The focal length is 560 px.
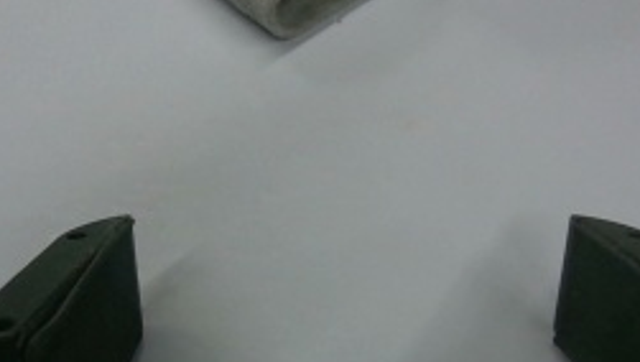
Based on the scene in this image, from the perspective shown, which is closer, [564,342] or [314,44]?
[564,342]

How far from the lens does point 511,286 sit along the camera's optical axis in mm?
114

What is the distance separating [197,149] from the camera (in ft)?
0.424

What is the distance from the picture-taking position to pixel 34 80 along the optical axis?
5.46 inches

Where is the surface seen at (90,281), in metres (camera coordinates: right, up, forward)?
(-0.031, -0.014, 0.074)

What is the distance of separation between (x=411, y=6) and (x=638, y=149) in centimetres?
6.9

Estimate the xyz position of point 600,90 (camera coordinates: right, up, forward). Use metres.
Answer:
(0.071, 0.023, 0.144)

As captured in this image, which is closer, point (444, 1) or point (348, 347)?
point (348, 347)

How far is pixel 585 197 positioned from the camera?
126 millimetres

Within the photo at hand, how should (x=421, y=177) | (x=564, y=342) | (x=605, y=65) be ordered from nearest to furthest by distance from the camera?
(x=564, y=342)
(x=421, y=177)
(x=605, y=65)

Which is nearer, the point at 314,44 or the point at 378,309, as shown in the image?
the point at 378,309

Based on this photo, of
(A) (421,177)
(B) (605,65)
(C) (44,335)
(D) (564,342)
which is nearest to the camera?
(C) (44,335)

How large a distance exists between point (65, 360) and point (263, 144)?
0.241 feet

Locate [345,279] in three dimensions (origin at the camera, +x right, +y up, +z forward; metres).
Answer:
(0.005, -0.020, 0.113)

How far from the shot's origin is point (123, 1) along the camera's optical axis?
155 millimetres

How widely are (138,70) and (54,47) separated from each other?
2.5 centimetres

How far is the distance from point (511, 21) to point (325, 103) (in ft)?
0.197

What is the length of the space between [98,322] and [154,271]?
3.8 centimetres

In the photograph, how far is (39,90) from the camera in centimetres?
13.7

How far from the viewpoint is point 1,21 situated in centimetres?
14.9

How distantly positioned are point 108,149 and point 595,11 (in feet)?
0.448

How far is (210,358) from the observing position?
10.4cm

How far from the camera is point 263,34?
0.151m
